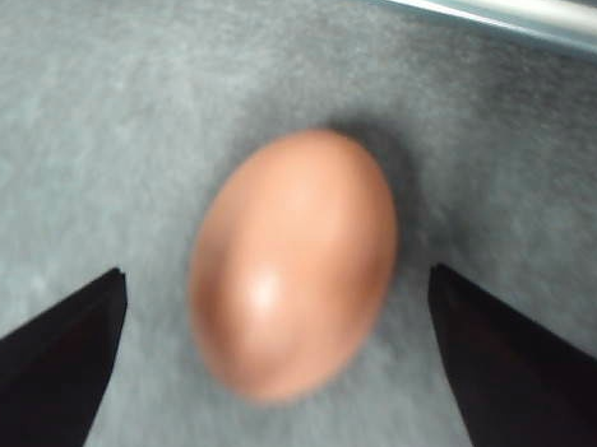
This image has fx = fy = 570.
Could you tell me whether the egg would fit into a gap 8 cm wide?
Yes
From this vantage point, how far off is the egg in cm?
11.8
